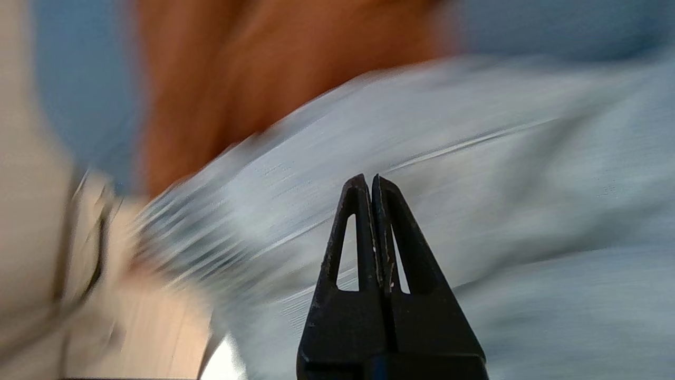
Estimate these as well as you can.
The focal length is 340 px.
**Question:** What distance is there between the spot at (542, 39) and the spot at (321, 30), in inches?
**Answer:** Looks like 5.0 inches.

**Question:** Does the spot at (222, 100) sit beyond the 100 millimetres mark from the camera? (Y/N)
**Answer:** Y

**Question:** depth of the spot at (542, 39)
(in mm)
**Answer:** It's roughly 188 millimetres from the lens.

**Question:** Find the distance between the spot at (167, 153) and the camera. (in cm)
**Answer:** About 26.0 centimetres.

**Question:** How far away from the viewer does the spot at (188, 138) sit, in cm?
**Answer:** 25.5 centimetres or so.

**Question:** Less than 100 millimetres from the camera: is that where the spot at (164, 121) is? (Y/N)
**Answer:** N

